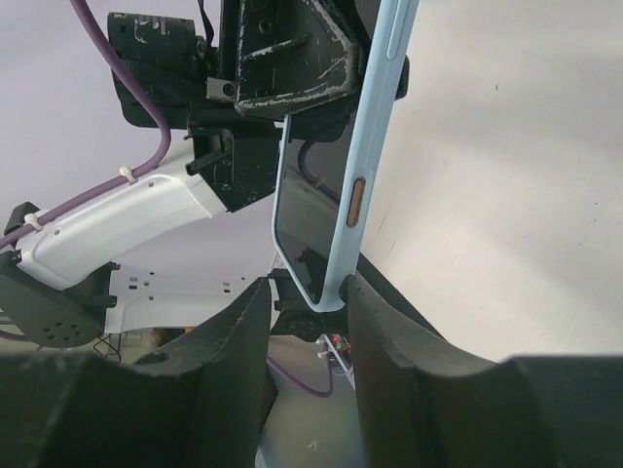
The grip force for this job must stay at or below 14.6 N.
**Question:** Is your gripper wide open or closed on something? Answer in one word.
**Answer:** Closed

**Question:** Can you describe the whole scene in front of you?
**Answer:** A light-blue phone or phone case with a dark face is between my dark gripper fingers and another black gripper. White robot arm parts with a purple cable run along the left side. A pale, plain surface fills the right side.

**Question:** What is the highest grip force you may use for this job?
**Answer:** The highest grip force I may use is 14.6 N.

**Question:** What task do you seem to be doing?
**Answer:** I seem to be handling a light-blue phone or phone case together with another gripper.

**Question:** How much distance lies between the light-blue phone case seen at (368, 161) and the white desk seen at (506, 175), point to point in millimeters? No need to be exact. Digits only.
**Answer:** 326

